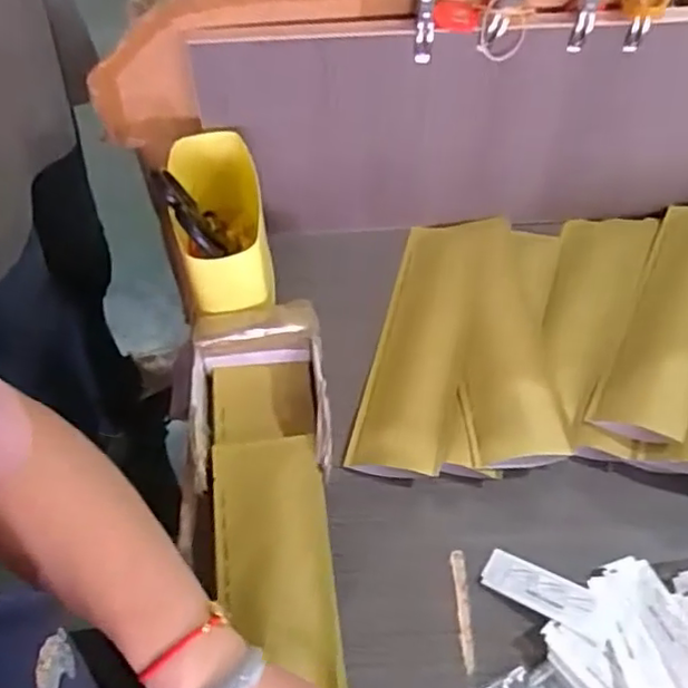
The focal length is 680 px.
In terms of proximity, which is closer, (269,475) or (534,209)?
(269,475)

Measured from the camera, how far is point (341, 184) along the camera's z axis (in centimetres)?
65.9

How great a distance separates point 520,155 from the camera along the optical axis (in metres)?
0.61

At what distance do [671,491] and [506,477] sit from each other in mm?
126

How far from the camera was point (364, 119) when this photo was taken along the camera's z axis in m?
0.60

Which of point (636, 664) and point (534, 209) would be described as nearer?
point (636, 664)

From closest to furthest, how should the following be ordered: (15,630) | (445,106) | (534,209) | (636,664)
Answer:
1. (15,630)
2. (636,664)
3. (445,106)
4. (534,209)

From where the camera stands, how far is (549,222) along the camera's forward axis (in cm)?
70.1

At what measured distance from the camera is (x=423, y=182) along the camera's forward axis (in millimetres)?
640

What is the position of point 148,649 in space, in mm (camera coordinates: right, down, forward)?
(-102, 159, 342)

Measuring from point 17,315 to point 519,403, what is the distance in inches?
17.37

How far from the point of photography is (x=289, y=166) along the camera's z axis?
0.65 m

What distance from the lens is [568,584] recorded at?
0.47 m

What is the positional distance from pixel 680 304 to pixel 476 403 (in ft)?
0.64

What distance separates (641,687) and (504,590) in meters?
0.10

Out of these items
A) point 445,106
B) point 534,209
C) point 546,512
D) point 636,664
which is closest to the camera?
point 636,664

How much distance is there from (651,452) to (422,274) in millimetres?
256

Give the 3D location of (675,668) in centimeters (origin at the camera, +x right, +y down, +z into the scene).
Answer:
(21.7, 21.2, 43.1)

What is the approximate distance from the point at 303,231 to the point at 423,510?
32.3 cm

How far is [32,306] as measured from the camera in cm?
64.7

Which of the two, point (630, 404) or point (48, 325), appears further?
point (48, 325)

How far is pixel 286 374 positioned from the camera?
1.892 ft

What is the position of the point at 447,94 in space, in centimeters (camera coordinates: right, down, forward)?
(8.5, -20.4, 57.9)
